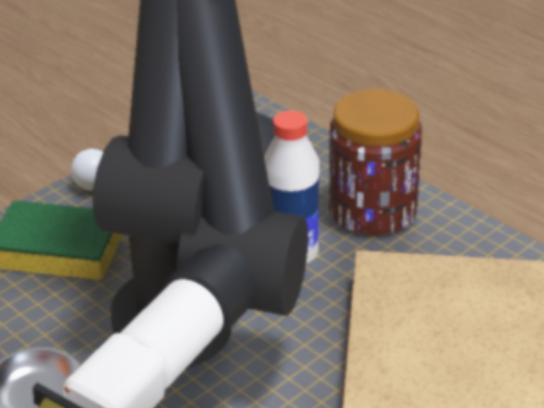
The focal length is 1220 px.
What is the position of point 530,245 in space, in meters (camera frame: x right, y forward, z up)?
(0.250, 1.188, -0.040)

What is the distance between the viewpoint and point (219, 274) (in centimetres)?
93.8

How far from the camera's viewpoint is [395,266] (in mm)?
1108

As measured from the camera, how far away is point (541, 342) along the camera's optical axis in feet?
3.371

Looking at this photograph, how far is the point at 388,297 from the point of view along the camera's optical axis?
1075mm

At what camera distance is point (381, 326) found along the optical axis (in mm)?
1046

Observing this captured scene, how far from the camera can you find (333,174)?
1186 mm

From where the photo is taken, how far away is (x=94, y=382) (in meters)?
0.848

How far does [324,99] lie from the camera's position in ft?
9.022

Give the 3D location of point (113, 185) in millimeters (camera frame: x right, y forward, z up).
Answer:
(-127, 974, 15)

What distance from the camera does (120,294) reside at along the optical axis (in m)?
1.087

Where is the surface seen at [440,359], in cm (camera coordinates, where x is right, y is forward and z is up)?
(13.9, 101.3, -12.7)

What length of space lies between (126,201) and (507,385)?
0.338 m
